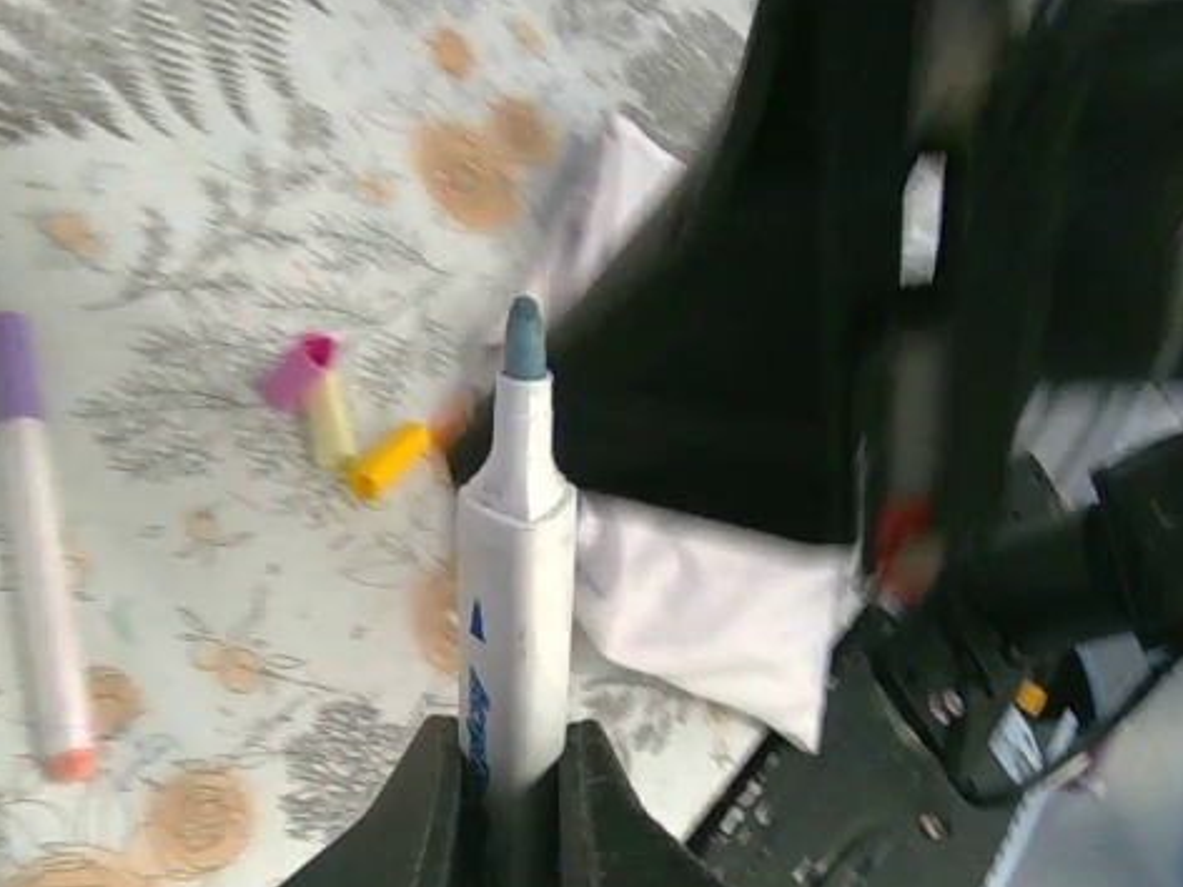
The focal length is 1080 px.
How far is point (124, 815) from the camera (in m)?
0.272
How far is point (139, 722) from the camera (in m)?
0.280
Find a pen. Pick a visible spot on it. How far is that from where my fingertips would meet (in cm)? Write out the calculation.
Where the fingertips would meet: pixel (512, 743), depth ≈ 14.9 cm
Pen: pixel (63, 742), depth ≈ 25.8 cm
Forward = object depth − fingertip depth = 25.8 − 14.9 = 10.9 cm
Right of the fingertips ≈ -11.0 cm
Down from the fingertips ≈ 1.5 cm
Distance = √(forward² + right² + down²) = √(10.9² + (-11.0)² + 1.5²) = 15.6 cm
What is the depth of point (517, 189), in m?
0.414
